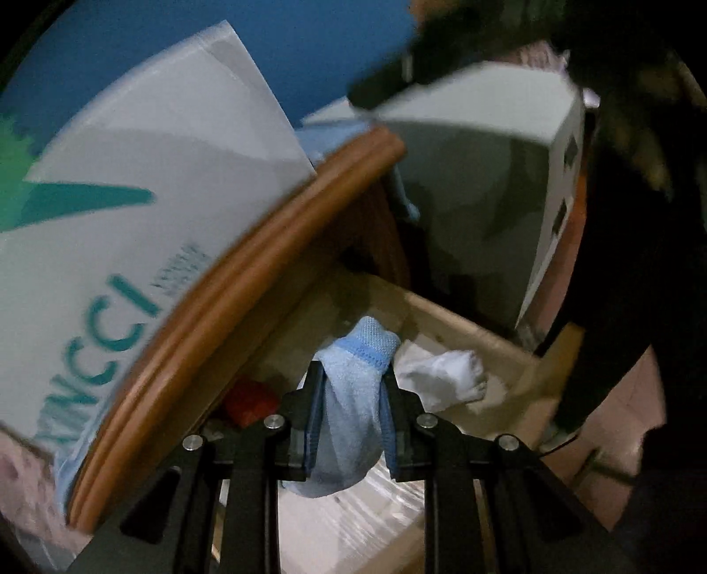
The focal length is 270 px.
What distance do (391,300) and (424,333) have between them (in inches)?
2.20

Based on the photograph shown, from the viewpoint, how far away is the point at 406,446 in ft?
0.22

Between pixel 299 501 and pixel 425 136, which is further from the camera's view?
pixel 425 136

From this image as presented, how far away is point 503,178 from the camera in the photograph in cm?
30.8

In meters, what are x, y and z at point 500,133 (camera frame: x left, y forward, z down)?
(-0.198, 0.274, -0.223)

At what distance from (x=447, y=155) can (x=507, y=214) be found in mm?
130

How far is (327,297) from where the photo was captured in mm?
352

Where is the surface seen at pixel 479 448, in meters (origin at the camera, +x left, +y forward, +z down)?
(-0.037, 0.064, 0.043)

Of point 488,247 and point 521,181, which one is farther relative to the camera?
point 488,247

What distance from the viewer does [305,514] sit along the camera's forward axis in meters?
0.21

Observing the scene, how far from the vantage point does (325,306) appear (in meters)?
0.35

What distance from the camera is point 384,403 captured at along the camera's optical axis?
0.10m

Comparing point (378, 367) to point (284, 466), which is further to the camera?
point (378, 367)

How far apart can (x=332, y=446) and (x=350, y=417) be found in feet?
0.05

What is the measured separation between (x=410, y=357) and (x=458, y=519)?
0.25 metres

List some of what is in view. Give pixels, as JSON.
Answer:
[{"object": "white garment", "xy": [446, 375]}, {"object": "open wooden drawer", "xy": [464, 322]}]

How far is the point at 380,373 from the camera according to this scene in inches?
4.42

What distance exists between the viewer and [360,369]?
0.11 metres
